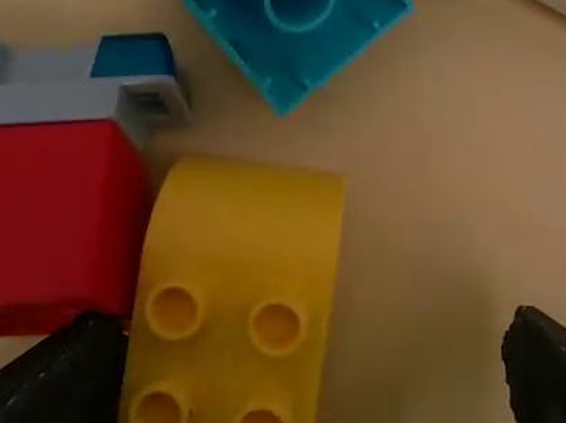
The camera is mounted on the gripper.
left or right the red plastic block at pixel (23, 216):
left
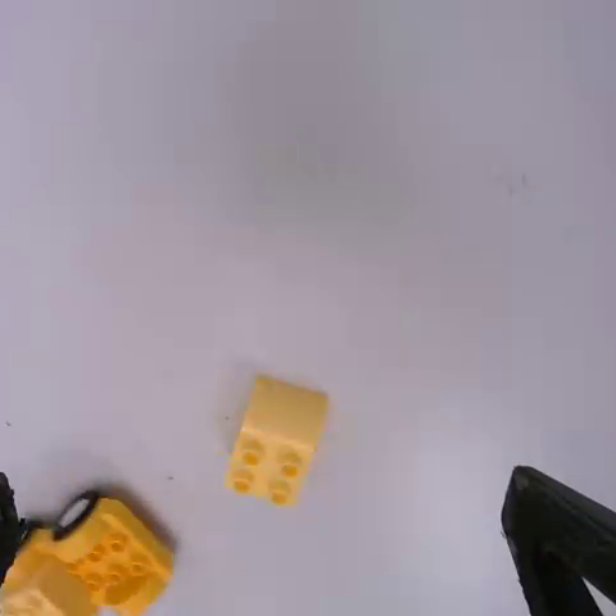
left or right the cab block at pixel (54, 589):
left
